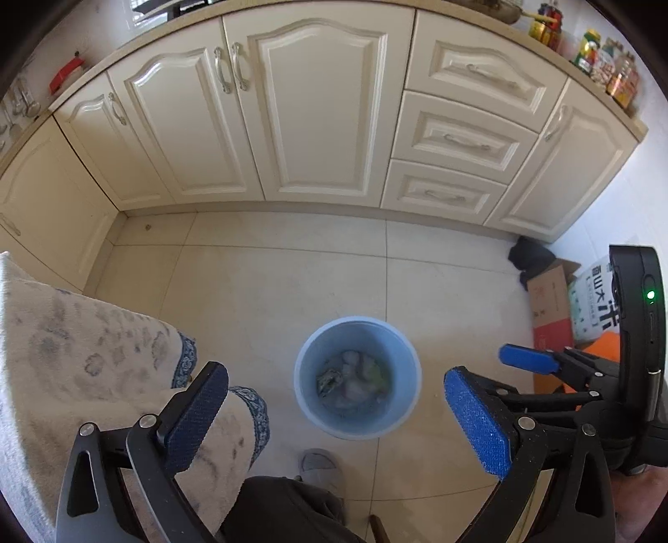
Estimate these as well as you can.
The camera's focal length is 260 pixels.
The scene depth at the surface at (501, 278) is 776 millimetres.
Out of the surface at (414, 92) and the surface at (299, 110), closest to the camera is the surface at (414, 92).
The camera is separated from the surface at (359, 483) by 558 millimetres.
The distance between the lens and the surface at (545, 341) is 632 millimetres.
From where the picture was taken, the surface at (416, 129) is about 480 millimetres away.
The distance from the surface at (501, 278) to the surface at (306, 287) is 649 millimetres.
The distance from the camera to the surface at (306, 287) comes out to 741 millimetres.
